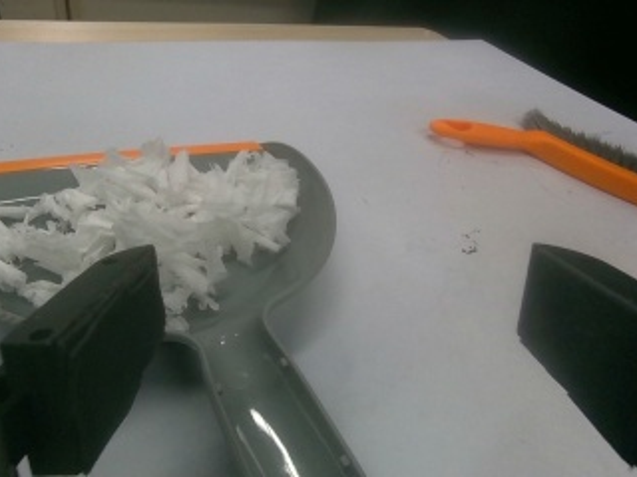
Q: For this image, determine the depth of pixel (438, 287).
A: Its depth is about 237mm.
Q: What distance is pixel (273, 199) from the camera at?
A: That's 214mm.
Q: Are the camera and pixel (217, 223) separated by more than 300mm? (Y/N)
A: N
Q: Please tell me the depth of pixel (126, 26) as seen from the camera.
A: It's 427mm away.
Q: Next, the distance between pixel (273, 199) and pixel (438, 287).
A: My estimate is 101mm.
